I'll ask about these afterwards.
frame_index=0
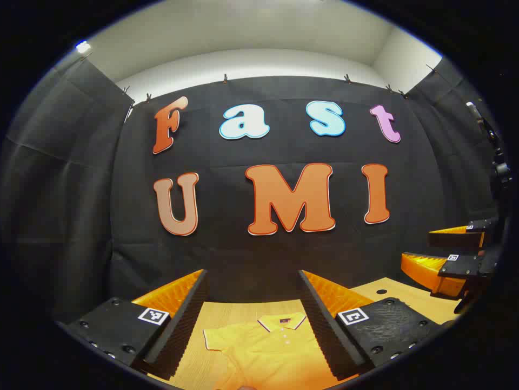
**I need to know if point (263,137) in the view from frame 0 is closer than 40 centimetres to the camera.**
No.

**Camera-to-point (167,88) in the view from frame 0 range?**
91.3 centimetres.

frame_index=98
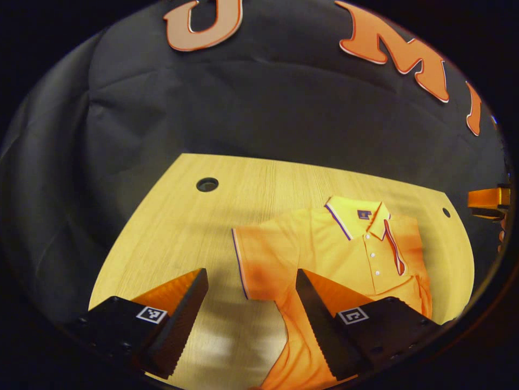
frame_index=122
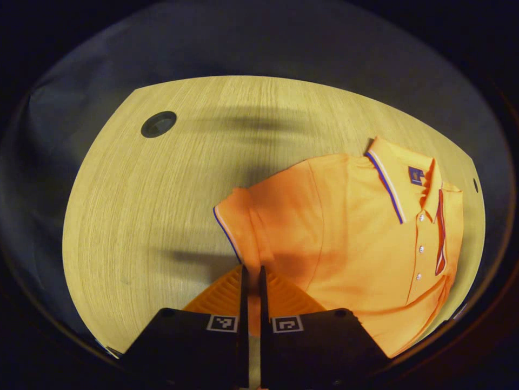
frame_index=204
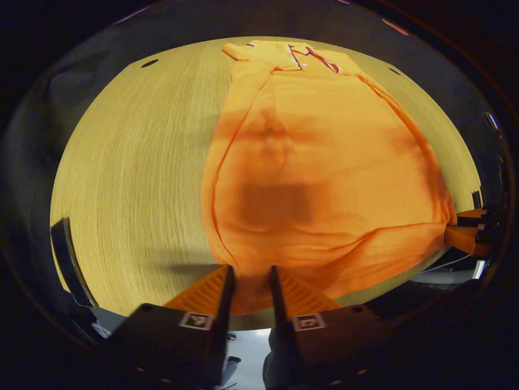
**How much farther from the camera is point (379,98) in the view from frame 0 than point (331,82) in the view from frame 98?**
48.9 centimetres.

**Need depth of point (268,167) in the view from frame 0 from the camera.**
75.9 centimetres.

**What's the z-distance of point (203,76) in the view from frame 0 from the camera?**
92.5 centimetres.

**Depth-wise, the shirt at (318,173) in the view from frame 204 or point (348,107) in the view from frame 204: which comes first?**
The shirt at (318,173) in the view from frame 204.

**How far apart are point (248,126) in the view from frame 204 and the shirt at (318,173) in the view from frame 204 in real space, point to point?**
9.5 centimetres.

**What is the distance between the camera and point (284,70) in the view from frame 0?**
94.3 centimetres.

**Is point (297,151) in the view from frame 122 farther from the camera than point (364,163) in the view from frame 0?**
No.

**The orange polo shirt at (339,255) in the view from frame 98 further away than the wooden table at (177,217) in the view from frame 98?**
No.

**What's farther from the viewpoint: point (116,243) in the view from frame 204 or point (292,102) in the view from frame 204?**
Point (292,102) in the view from frame 204.

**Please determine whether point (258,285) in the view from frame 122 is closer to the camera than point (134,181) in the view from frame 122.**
Yes.

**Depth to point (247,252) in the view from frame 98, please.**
28.4 centimetres.

